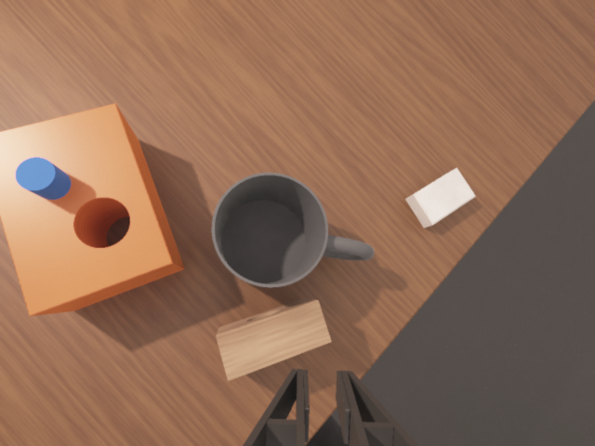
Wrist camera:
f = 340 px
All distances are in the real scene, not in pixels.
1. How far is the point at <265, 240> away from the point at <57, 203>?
Approximately 13 centimeters.
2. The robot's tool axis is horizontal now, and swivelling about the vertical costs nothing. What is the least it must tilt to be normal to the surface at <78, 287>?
Approximately 90°.
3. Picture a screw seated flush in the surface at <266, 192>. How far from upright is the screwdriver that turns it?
Approximately 88°.
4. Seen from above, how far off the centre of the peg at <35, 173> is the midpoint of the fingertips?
Approximately 16 centimeters.
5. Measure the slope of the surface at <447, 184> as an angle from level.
Approximately 0°.
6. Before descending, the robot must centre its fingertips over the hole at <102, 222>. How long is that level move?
Approximately 12 centimeters.
